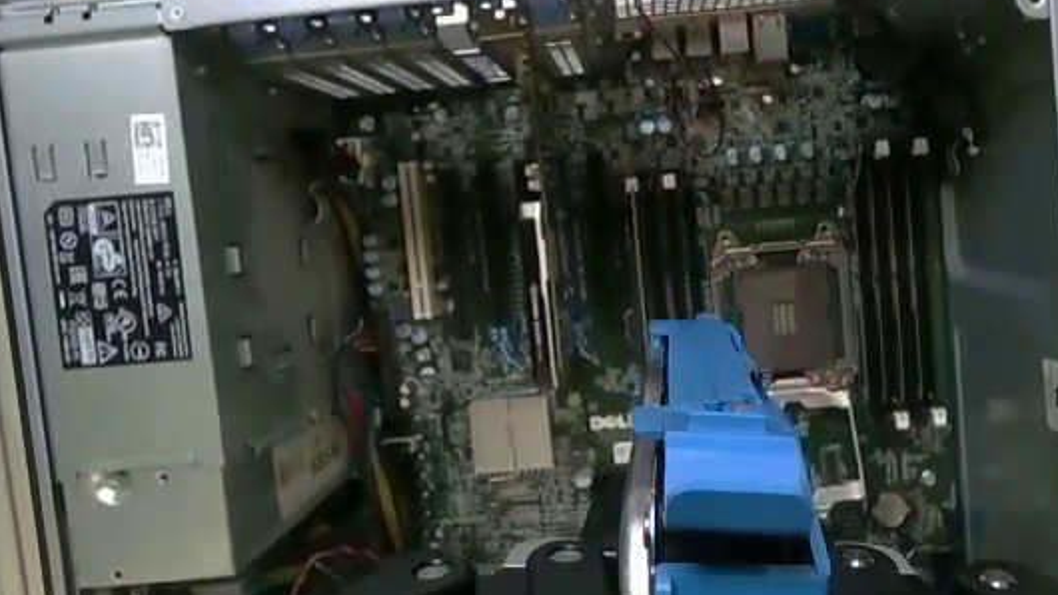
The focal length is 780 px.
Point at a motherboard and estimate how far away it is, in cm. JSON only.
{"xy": [551, 210], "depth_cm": 38.3}
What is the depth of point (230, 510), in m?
0.305
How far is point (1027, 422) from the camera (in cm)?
35.8
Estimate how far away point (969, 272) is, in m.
0.413
